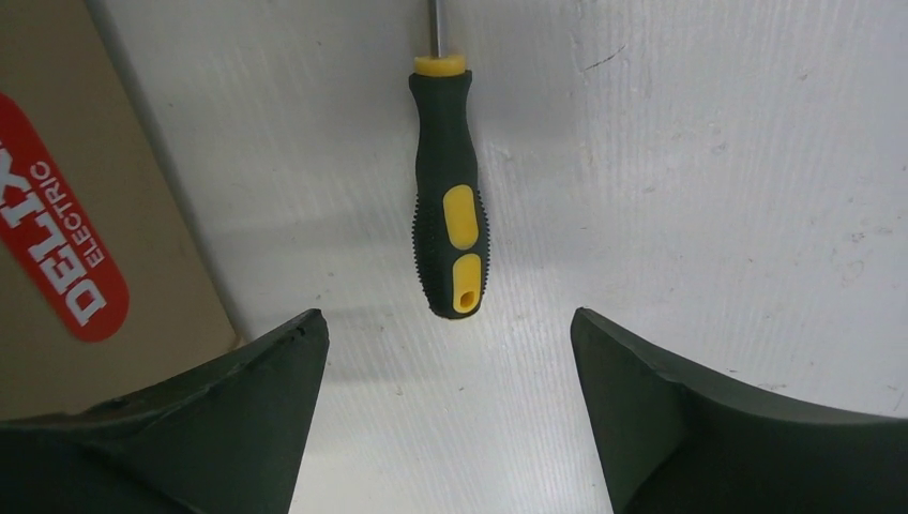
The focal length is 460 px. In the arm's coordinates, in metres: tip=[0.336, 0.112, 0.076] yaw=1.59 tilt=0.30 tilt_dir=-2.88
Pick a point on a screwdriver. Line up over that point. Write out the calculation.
Screwdriver: pixel (449, 220)
Spot straight below the gripper: (458, 265)
Offset right in the image ~ -0.004 m
Offset up in the image ~ 0.018 m
Image right, in the arm's axes = (cos(yaw), sin(yaw)) = (cos(1.59), sin(1.59)) = (-0.019, 1.000)
Image up, in the arm's axes = (-sin(yaw), cos(yaw)) = (-1.000, -0.019)
Move = offset right * image right + offset up * image up = -0.004 * (-0.019, 1.000) + 0.018 * (-1.000, -0.019) = (-0.018, -0.004) m
Target = tip + move = (0.336, 0.112) + (-0.018, -0.004) = (0.318, 0.108) m
Distance to move = sqrt((-0.018)**2 + (-0.004)**2) = 0.018 m
Lined up before the move (within 0.02 m)? 0.018 < 0.02, so yes
